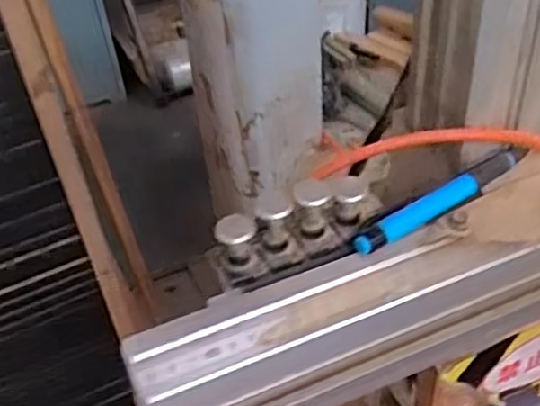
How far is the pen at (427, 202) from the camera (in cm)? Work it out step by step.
Opposite edges: (351, 248), (520, 156)
Real size parallel to the image plane ~ 10.4 cm
Size in pixels = sqrt((520 - 351)**2 + (248 - 156)**2) = 192 px
Focal length ~ 680 px
Distance = focal length * real size / size in pixels = 680 * 10.4 / 192 = 36.8 cm
